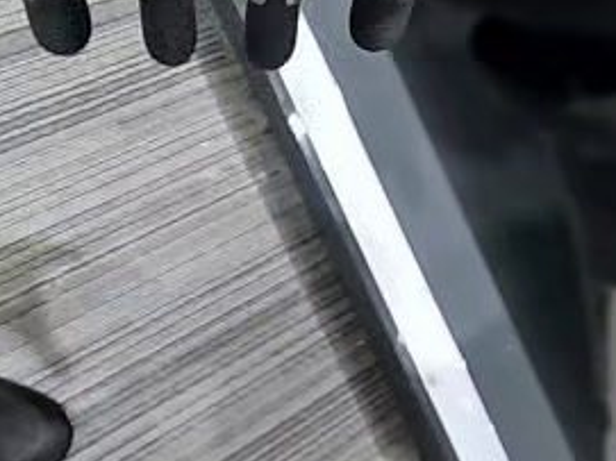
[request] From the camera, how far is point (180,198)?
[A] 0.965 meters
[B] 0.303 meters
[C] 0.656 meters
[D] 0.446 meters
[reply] C
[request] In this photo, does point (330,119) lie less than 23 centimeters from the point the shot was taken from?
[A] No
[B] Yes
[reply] A
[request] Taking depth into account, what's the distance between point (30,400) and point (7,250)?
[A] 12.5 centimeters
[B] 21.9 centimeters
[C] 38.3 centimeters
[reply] A
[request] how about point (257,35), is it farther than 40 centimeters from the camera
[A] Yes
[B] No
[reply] B
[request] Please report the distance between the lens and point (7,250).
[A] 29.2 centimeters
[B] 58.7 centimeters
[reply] B
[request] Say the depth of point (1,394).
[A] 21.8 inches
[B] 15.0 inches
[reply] A
